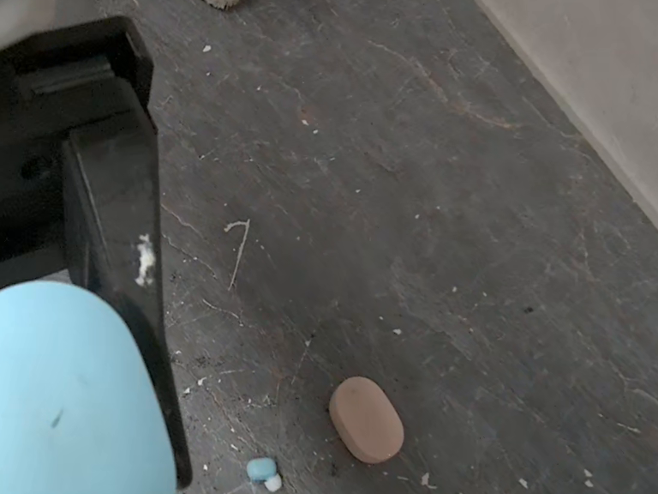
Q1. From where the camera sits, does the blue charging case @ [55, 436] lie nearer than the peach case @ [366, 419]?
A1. Yes

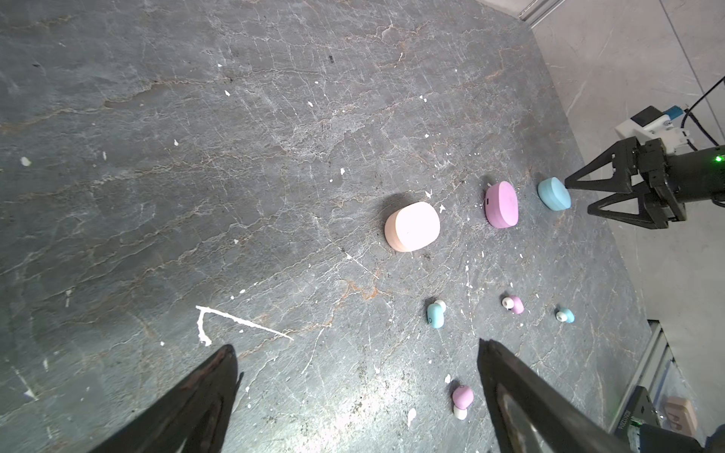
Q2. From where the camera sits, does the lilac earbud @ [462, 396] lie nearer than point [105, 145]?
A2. No

